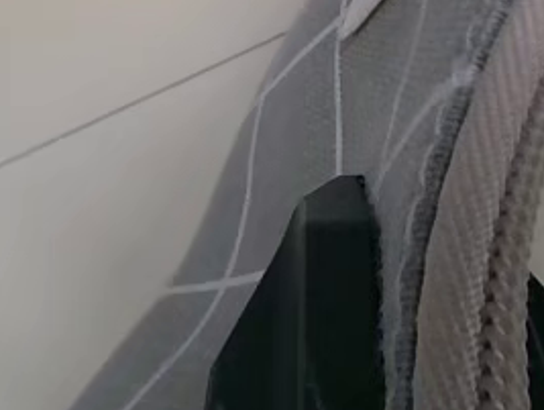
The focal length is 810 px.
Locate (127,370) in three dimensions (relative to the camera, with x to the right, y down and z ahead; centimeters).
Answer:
(-2.6, 3.0, 15.1)

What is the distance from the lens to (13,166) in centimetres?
24.3

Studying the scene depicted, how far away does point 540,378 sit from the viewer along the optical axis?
64 millimetres

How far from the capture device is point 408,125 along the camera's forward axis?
0.078 m

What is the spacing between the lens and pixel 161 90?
253 millimetres

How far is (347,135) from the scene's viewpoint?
0.115 metres

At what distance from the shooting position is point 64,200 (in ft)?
0.726

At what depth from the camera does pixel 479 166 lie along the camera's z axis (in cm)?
6.5

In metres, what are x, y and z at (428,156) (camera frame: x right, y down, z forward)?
(0.014, -0.004, 0.071)

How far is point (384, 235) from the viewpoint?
73 millimetres

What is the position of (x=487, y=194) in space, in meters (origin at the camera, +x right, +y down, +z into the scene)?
(0.017, -0.001, 0.065)

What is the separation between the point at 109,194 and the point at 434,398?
6.51 inches

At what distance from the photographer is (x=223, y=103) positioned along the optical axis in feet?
0.782
